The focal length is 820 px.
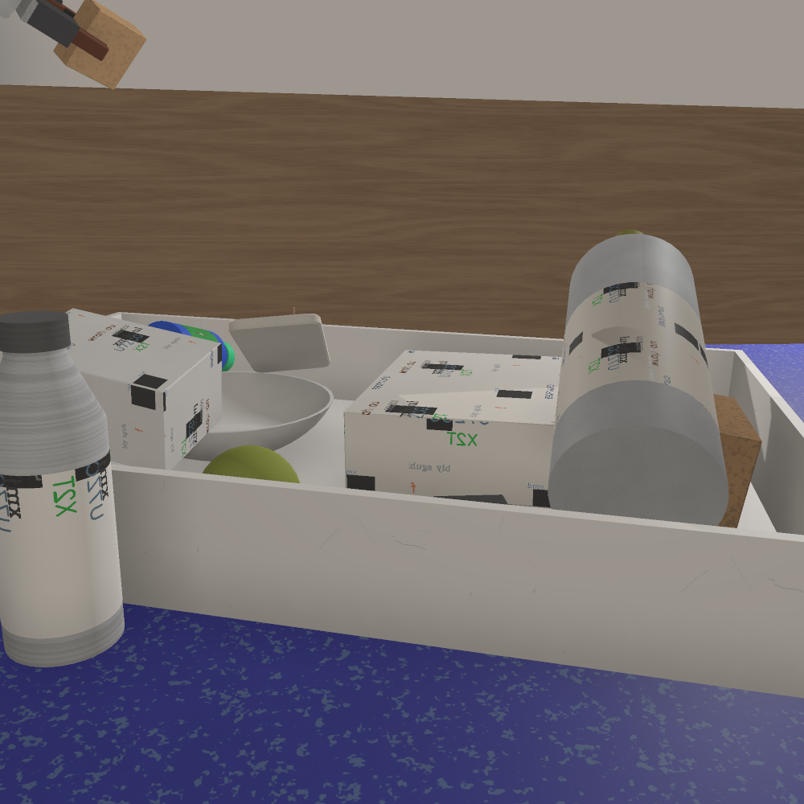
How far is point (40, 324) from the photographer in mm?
346

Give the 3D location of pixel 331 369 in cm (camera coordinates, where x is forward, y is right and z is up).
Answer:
(79.1, -6.8, 3.2)

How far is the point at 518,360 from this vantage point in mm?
707

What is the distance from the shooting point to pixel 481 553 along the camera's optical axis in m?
0.378

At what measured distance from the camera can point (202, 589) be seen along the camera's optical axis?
418mm

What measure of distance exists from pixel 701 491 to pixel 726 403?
17.7cm

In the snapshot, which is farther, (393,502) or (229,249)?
(229,249)

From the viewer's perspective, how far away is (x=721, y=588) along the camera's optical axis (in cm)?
35.8

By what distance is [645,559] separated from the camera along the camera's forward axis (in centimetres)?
36.2

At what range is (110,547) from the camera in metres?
0.384

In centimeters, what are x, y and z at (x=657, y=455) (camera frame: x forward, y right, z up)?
(39.7, 12.4, -2.6)

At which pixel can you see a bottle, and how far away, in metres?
[54, 501], 0.355 metres

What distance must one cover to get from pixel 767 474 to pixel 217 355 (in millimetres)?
385

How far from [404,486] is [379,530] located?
0.178 metres

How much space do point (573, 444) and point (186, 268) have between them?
2.776 feet

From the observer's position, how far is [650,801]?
0.302 metres

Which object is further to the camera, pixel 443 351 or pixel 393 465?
pixel 443 351
